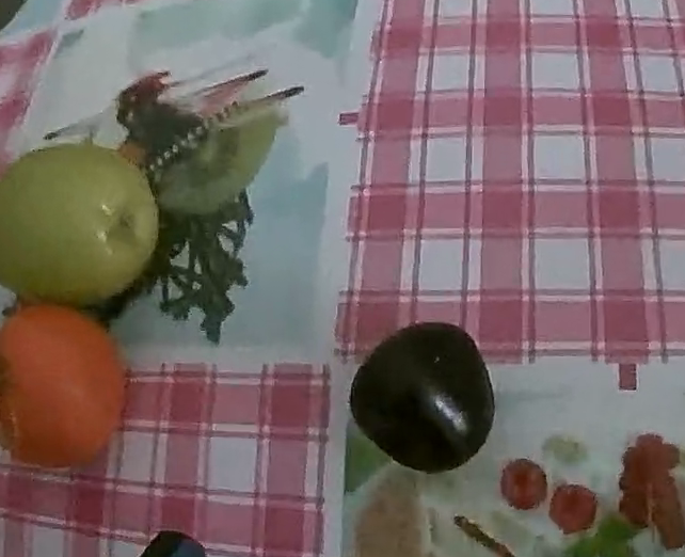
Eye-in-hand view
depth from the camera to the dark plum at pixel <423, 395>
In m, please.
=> The camera is 0.110 m from the dark plum at pixel <423, 395>.
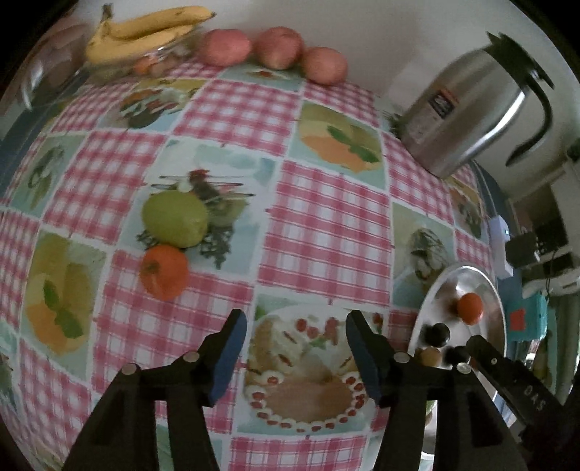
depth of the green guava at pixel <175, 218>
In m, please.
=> The camera is 0.131 m from the green guava at pixel <175, 218>.
